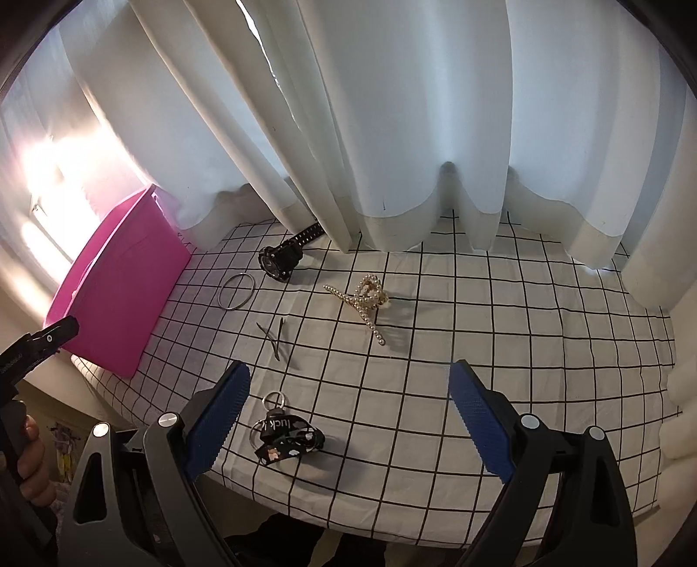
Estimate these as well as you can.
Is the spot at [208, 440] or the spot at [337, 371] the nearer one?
The spot at [208, 440], I think.
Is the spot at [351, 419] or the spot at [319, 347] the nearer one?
The spot at [351, 419], I think.
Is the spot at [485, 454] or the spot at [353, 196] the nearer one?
The spot at [485, 454], I think.
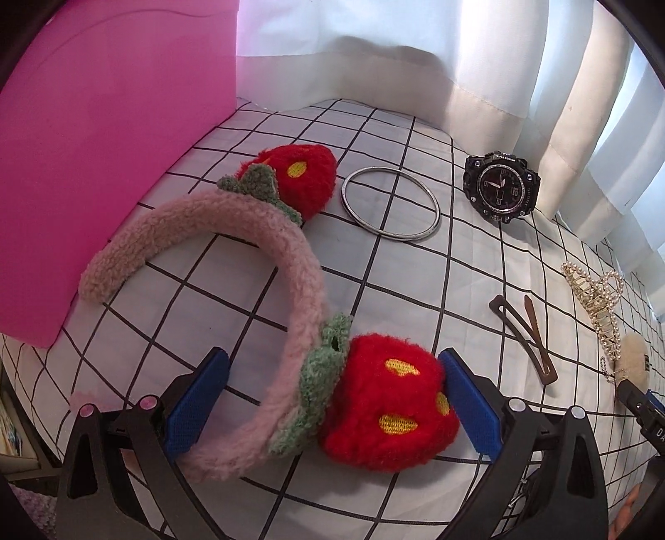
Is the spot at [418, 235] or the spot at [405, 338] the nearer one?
The spot at [405, 338], I think.
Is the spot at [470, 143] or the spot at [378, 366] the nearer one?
The spot at [378, 366], I think.
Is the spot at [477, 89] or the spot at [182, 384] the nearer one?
The spot at [182, 384], I think.
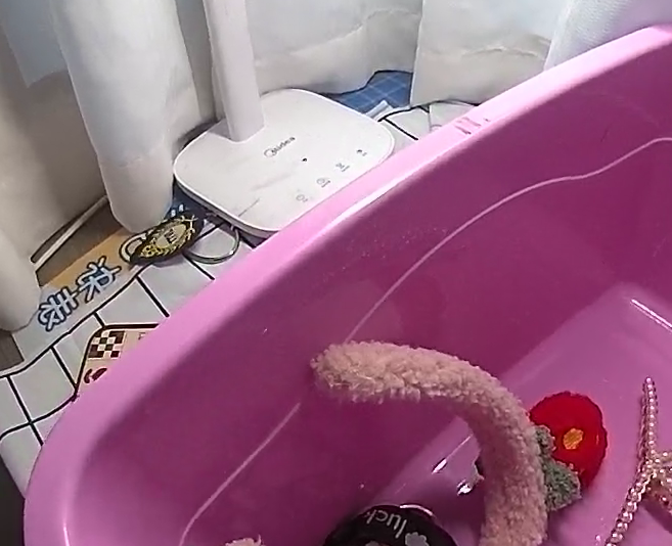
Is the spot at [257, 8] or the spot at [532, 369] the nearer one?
The spot at [532, 369], I think.
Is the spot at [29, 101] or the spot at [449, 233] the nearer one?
The spot at [449, 233], I think.
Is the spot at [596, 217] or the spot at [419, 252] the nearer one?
The spot at [419, 252], I think.
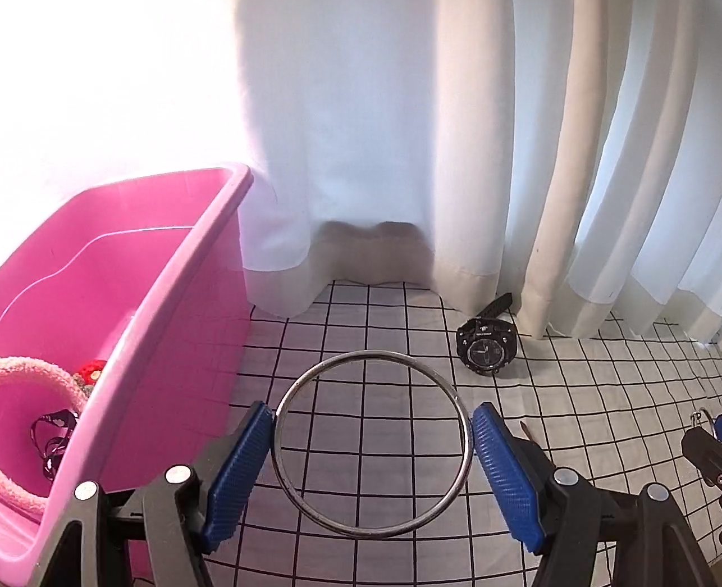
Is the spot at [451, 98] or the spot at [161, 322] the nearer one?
The spot at [161, 322], I think.
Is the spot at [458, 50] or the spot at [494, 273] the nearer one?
The spot at [458, 50], I think.
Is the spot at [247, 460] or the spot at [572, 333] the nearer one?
The spot at [247, 460], I think.
